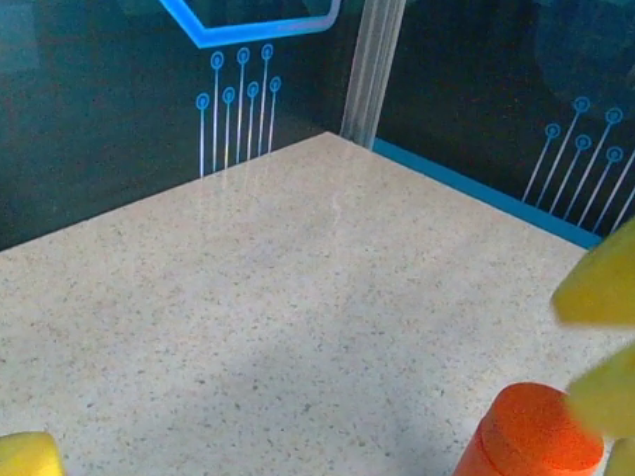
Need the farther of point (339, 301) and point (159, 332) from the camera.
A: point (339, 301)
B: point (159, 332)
A
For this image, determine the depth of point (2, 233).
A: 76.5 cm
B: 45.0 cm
B
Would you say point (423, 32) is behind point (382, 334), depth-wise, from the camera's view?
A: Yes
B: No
A
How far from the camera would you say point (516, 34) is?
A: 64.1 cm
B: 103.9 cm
A
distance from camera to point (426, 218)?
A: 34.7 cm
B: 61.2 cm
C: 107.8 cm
B
